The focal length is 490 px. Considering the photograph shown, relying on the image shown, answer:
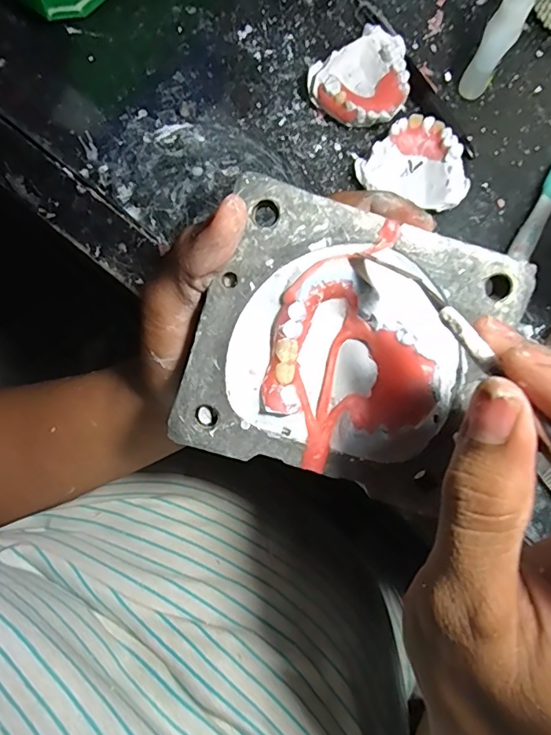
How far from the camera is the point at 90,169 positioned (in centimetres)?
31.2

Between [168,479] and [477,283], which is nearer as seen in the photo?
[477,283]

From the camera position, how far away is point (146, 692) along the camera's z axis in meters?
0.24

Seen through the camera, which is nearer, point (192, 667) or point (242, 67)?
point (192, 667)

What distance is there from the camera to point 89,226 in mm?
309

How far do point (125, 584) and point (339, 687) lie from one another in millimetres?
135

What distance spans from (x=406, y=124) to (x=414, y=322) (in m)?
0.17

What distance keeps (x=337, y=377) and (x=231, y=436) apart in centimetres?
5.3

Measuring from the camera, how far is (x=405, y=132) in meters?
0.31

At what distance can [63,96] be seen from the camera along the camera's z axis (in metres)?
0.32

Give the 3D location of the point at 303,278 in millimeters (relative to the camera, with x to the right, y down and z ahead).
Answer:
(12, -36, 201)

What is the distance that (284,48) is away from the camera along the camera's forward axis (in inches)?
13.38

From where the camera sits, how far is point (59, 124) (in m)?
0.32

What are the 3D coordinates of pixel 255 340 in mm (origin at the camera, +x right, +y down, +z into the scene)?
(-9, -11, 210)

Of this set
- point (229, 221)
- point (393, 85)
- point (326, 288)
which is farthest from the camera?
point (393, 85)

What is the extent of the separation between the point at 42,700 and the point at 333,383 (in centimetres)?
18.0

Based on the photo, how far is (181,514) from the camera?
11.98 inches

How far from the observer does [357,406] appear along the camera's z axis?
0.21 m

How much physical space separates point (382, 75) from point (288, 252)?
20.0cm

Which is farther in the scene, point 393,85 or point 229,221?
point 393,85

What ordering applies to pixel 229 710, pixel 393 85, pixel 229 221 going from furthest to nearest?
1. pixel 393 85
2. pixel 229 710
3. pixel 229 221

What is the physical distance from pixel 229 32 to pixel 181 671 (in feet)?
1.30

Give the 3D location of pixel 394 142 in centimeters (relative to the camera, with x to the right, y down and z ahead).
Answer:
(7.6, -14.2, 31.1)
